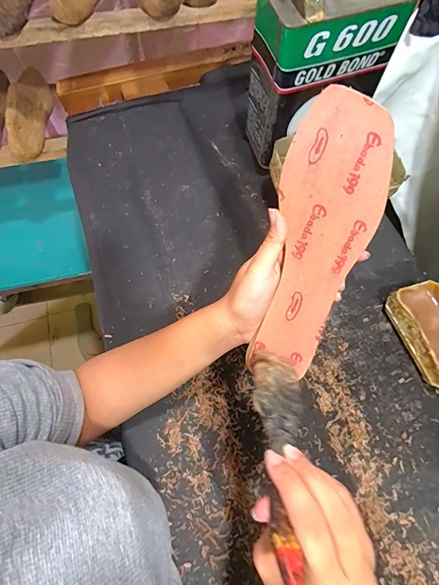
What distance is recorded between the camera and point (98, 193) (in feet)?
1.797

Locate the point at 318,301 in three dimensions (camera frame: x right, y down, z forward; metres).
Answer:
(0.087, 0.007, 0.313)

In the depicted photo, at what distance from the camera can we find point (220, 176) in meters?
0.600

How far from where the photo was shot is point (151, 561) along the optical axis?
27.0cm

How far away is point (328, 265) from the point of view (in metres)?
0.302

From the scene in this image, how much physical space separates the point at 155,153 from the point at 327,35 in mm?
315

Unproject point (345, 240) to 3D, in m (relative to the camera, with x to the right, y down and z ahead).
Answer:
(0.105, -0.045, 0.295)

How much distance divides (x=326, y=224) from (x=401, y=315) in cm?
23.8

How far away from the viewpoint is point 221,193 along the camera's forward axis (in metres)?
0.573

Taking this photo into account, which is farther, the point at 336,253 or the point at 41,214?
the point at 41,214

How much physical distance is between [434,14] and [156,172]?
0.518 m

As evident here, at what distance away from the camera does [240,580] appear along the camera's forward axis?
379 millimetres

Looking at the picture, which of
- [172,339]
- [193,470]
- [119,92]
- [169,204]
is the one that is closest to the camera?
[172,339]

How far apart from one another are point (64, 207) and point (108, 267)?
451mm

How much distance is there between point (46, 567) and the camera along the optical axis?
204 mm

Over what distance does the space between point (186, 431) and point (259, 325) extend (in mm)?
193

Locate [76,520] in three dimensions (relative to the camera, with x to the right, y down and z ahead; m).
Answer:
(-0.092, 0.144, 0.229)

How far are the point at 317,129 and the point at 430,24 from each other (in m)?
0.511

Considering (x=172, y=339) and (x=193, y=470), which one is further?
(x=193, y=470)

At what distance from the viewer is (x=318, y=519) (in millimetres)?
211

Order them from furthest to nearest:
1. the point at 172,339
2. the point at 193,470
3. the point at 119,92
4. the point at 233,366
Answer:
the point at 119,92
the point at 233,366
the point at 193,470
the point at 172,339

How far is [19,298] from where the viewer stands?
3.783 feet

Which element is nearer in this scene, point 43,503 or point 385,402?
point 43,503
